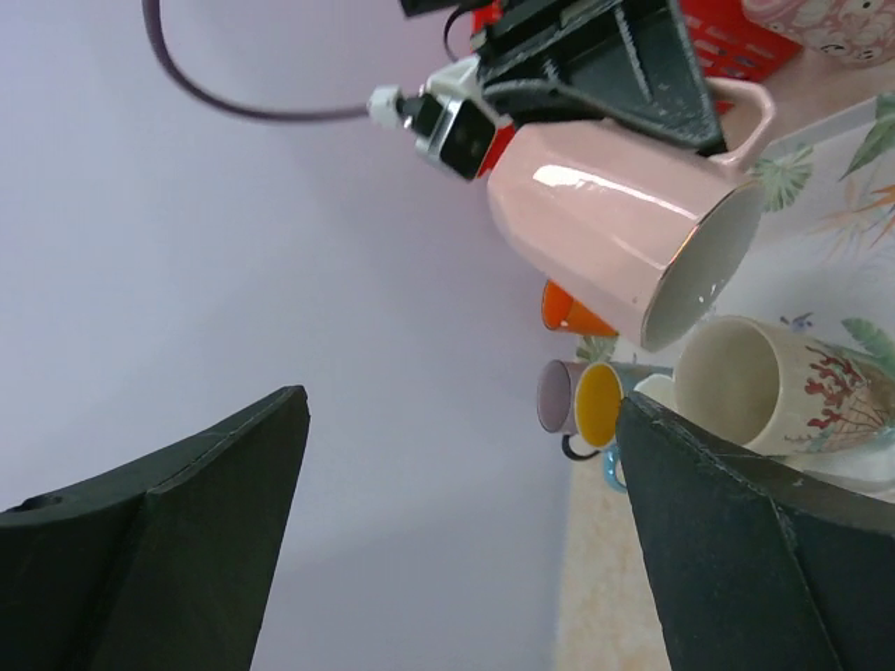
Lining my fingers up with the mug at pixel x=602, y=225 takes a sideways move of 6.0 centimetres right.
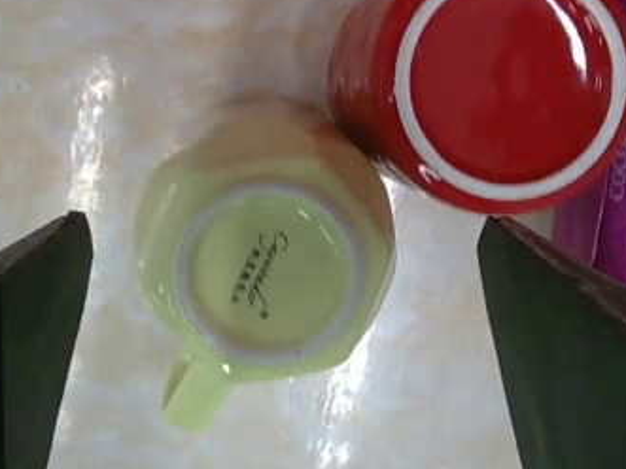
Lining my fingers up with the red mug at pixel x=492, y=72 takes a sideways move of 5.8 centimetres right.
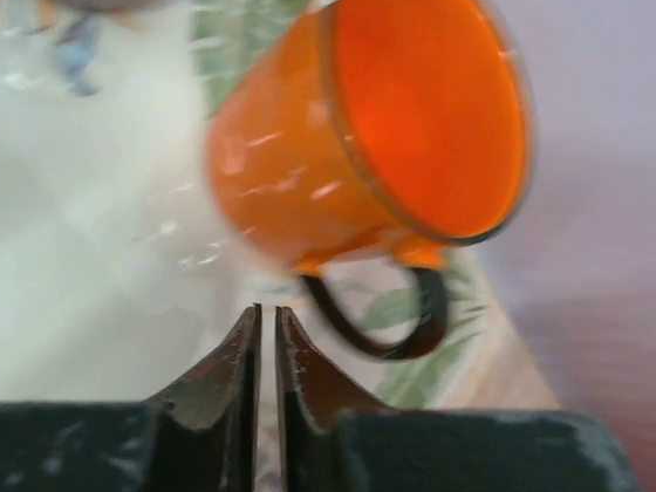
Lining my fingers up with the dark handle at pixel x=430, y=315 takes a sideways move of 4.7 centimetres right.
